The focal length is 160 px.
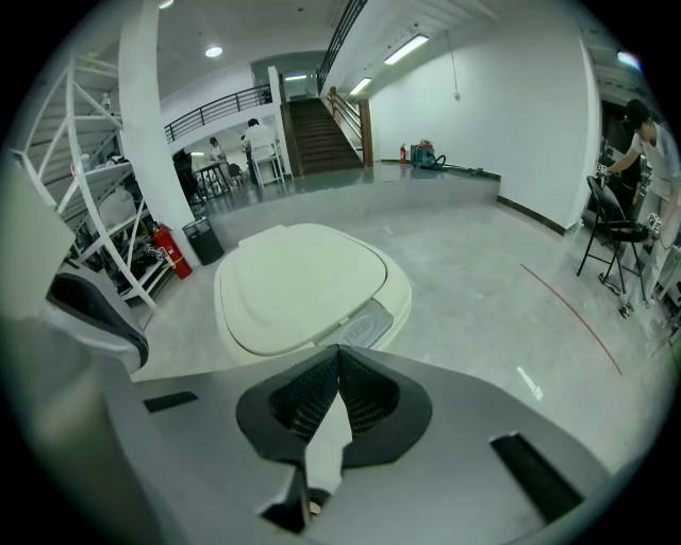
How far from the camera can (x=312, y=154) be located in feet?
8.706

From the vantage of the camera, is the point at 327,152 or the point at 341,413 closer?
the point at 341,413

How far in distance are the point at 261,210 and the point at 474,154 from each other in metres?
2.898

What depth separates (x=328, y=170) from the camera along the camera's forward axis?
100.07 inches

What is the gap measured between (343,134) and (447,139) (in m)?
2.172

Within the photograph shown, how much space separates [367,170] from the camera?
211.4cm

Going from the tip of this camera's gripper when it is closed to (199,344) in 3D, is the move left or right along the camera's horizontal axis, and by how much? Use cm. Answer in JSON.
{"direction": "left", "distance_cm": 61.5}

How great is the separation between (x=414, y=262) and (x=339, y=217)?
0.773 m

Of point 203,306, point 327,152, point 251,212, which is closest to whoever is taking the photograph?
point 203,306

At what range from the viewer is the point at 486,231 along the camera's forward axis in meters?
0.978

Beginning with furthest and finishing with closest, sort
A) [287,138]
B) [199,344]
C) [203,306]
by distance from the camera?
[287,138], [203,306], [199,344]

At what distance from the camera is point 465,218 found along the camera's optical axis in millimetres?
1174

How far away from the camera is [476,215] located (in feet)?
4.009

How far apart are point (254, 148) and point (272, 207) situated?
1500mm

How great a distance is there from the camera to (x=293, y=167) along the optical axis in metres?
2.401

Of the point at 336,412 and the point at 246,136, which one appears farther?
the point at 246,136

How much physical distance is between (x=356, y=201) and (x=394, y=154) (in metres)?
3.474

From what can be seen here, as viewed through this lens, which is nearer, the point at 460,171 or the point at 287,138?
the point at 460,171

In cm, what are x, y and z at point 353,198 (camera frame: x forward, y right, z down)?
(126.1, 10.1, -57.9)

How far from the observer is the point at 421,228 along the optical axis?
3.557 ft

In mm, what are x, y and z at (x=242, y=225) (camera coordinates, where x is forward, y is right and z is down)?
(1149, -797, -350)

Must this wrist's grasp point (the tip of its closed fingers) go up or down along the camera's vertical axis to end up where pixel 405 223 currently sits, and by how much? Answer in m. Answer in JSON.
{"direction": "up", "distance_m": 0.411}

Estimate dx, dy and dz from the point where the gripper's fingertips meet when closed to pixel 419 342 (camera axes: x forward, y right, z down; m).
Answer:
(0.361, 0.261, 0.186)

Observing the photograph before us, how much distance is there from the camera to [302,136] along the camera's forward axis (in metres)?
2.864

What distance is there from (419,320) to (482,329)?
24.0cm

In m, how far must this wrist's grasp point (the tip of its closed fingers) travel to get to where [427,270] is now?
0.752

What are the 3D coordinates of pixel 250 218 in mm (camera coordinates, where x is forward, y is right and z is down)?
(1142, -716, -395)
